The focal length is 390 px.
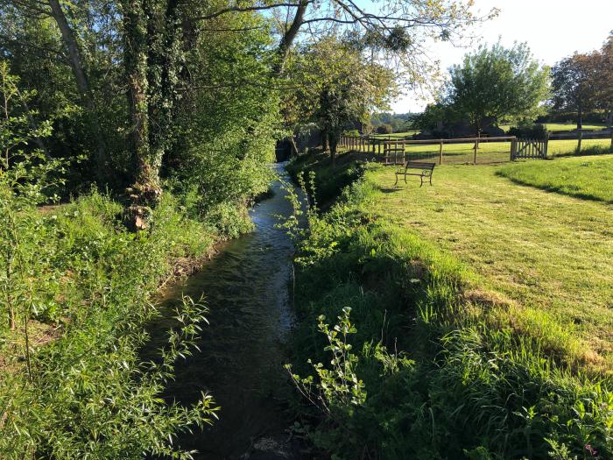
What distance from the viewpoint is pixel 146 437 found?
351 cm

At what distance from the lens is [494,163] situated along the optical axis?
2025 cm

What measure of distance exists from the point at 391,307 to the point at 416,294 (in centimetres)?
53

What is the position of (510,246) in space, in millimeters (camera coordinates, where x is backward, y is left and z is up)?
(-6902, -3602, -294)

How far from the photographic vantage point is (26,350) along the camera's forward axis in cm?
336

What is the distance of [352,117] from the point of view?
81.2ft

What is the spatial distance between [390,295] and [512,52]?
34.9 m

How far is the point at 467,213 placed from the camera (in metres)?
9.71

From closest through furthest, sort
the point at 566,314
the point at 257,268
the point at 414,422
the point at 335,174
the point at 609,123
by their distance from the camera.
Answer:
the point at 414,422 < the point at 566,314 < the point at 257,268 < the point at 335,174 < the point at 609,123

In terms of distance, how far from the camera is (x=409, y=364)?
166 inches

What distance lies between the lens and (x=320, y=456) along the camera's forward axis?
443cm

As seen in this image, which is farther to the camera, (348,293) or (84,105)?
(84,105)

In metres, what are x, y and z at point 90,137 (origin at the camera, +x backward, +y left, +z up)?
(-14.10, 7.80, 3.35)

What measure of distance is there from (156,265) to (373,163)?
1476cm

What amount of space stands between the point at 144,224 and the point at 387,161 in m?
14.8

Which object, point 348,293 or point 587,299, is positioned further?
point 348,293

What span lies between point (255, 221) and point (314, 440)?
574 inches

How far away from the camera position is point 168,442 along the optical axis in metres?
4.57

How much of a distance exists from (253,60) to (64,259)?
39.0 ft

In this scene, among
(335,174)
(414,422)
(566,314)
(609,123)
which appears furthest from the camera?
(609,123)

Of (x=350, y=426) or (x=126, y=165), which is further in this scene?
(x=126, y=165)

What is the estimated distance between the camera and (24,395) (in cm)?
308

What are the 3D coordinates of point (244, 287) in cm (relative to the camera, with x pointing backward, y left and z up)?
(-966, 153, -143)
